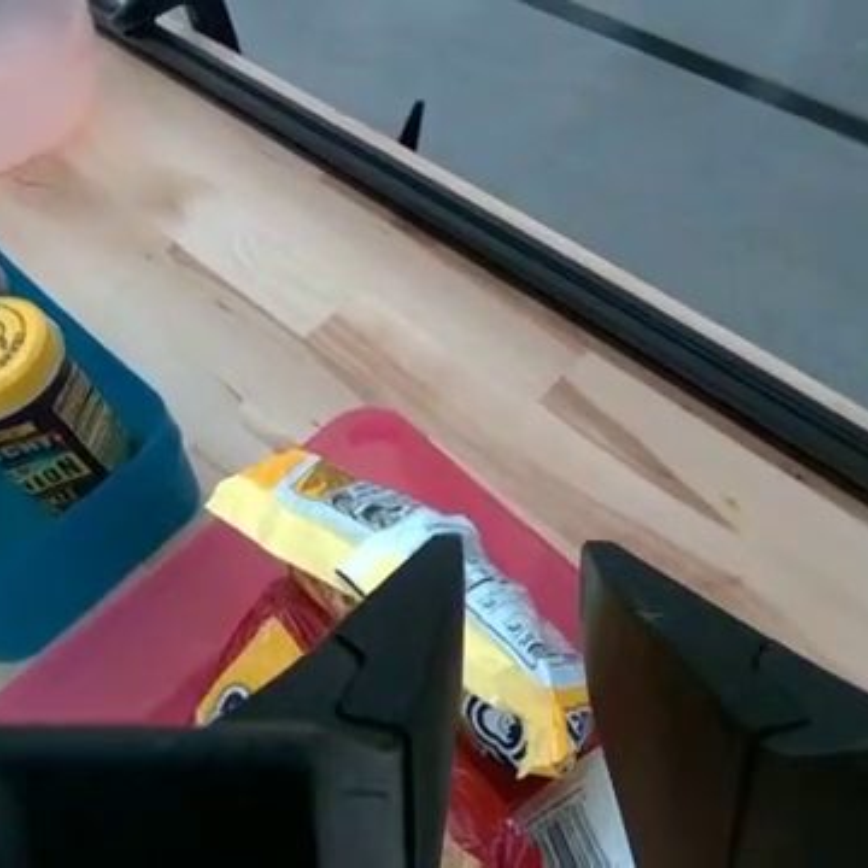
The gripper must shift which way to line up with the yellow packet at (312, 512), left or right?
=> left
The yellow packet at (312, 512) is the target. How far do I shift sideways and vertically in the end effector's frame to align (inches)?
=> left by 2.0in and down by 1.6in
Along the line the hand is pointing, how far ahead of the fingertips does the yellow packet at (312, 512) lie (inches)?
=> 4.1in
